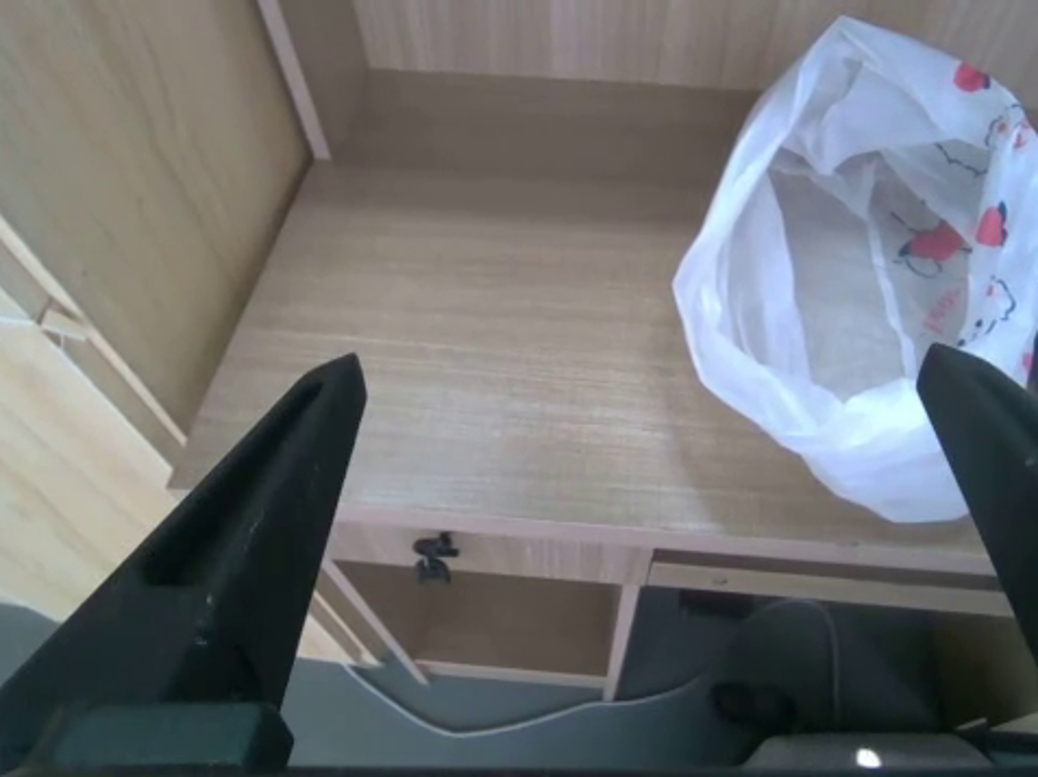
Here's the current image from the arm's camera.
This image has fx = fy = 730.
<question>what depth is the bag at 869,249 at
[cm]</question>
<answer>57.6 centimetres</answer>
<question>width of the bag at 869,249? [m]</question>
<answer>0.212 metres</answer>
